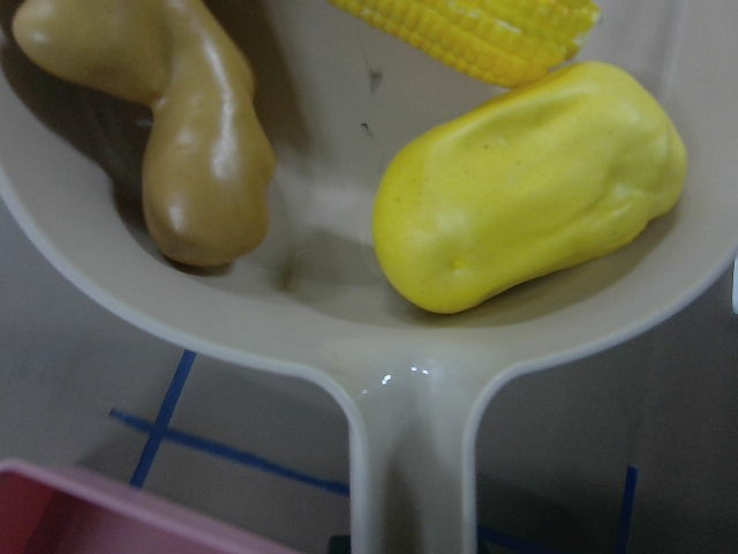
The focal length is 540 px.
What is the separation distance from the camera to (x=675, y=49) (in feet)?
0.603

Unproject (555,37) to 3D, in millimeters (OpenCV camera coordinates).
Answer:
(52, -68, 151)

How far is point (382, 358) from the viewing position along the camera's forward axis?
0.463 feet

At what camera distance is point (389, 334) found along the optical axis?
15.4 cm

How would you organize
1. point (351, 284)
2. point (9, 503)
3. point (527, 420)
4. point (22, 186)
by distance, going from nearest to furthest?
point (22, 186) → point (351, 284) → point (9, 503) → point (527, 420)

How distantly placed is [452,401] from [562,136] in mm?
77

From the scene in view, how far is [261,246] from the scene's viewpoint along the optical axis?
7.46 inches

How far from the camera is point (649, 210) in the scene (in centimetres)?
15.4

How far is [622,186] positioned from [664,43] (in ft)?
0.242

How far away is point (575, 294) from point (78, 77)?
15.4 cm

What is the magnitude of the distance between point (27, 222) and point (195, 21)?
74 mm

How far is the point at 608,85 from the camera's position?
14.8cm

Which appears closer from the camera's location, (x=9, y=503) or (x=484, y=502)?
(x=9, y=503)

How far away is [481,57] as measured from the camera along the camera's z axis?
0.156 m

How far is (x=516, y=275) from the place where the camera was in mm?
155

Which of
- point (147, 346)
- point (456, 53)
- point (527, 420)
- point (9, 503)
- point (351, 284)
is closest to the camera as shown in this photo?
point (456, 53)

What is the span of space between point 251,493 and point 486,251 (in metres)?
0.341

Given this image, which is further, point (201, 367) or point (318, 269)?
point (201, 367)

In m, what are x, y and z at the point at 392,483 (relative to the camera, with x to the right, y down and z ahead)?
(0.006, 0.049, 0.129)

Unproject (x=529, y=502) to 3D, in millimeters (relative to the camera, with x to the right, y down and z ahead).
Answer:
(135, 188, 453)

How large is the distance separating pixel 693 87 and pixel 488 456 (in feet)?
1.156

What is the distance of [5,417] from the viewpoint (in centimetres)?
39.6

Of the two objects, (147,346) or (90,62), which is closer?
(90,62)
